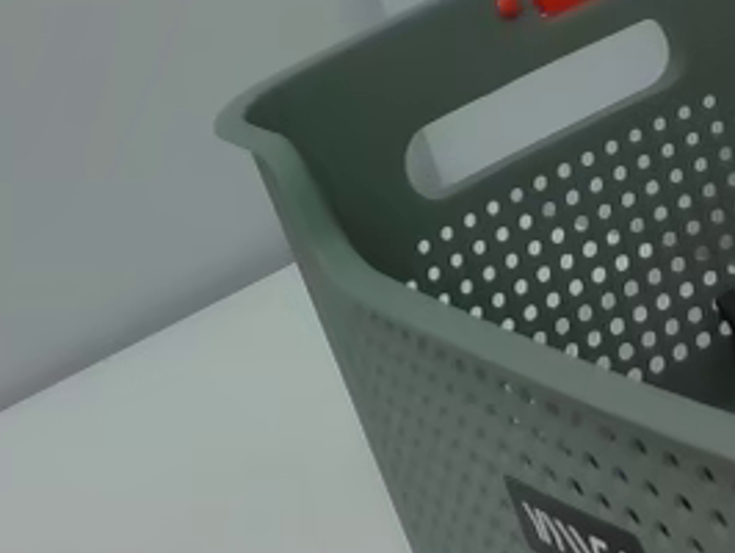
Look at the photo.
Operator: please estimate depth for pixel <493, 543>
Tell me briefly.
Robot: Somewhere near 18.9 inches.
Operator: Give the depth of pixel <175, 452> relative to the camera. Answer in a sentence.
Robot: That's 31.1 inches.
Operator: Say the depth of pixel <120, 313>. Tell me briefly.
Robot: Somewhere near 37.3 inches.
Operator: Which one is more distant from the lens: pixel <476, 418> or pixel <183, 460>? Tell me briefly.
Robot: Pixel <183, 460>, by depth.
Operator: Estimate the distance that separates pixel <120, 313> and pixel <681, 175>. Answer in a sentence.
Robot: I get 16.2 inches.
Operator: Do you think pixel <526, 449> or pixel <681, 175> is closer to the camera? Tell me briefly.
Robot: Pixel <526, 449>, it seems.
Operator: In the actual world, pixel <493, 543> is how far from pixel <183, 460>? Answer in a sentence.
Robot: It comes to 12.8 inches.
